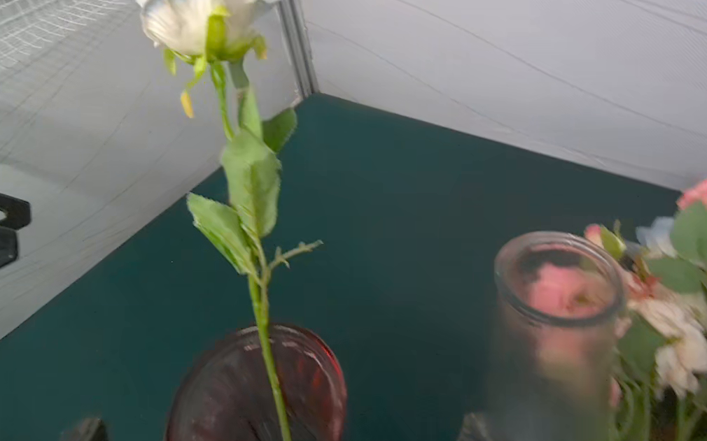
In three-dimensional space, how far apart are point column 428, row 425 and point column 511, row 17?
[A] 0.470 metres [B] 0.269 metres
A
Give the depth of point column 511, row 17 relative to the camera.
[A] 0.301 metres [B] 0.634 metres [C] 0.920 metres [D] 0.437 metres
B
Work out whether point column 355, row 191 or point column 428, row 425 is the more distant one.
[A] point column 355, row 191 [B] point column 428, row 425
A
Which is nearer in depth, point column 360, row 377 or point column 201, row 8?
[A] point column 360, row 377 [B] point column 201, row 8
B
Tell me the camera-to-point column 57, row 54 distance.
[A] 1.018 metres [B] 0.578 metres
B
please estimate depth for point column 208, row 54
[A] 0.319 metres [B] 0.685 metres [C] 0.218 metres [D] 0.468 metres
C
